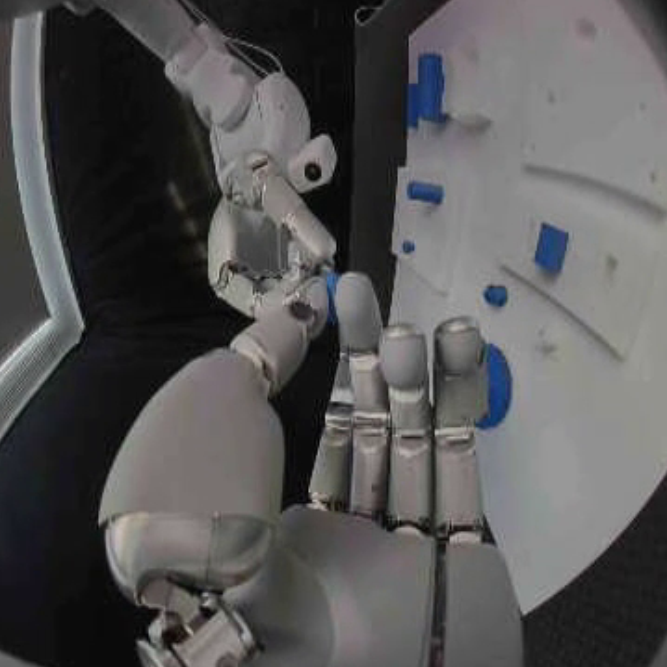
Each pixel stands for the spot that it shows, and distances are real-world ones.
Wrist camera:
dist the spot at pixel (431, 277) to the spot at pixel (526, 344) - 5.8 in
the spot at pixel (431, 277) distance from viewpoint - 11.7 in
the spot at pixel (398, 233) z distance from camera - 14.6 in
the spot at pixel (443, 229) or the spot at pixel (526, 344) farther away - the spot at pixel (443, 229)
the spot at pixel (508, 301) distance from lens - 7.2 in
